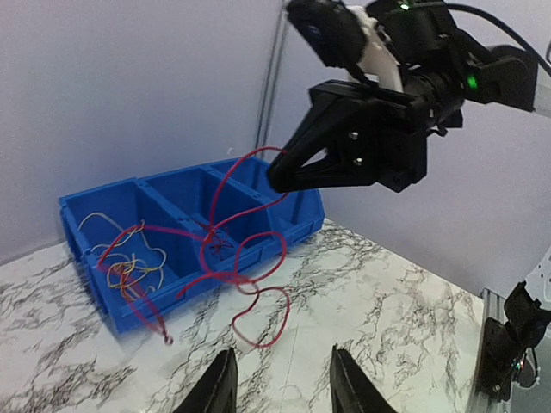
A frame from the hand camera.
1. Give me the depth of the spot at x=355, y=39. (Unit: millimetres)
Approx. 151 millimetres.
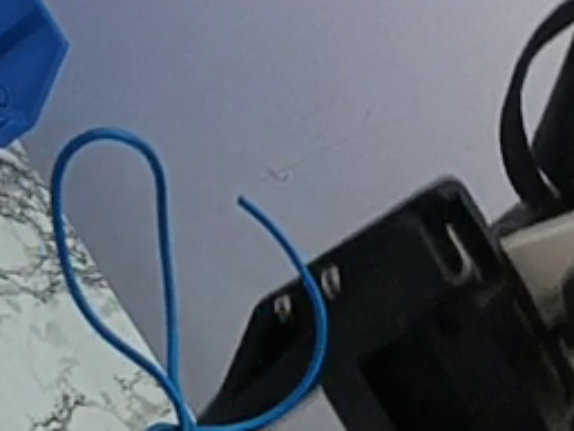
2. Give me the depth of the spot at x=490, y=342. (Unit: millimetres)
Approx. 185 millimetres.
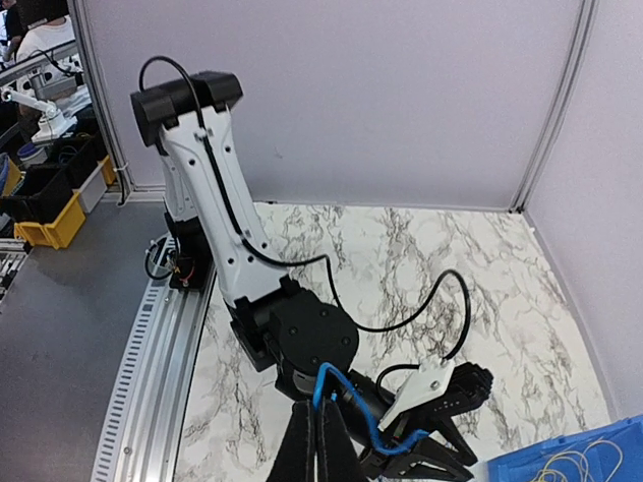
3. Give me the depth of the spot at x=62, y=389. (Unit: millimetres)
Approx. 433 millimetres.
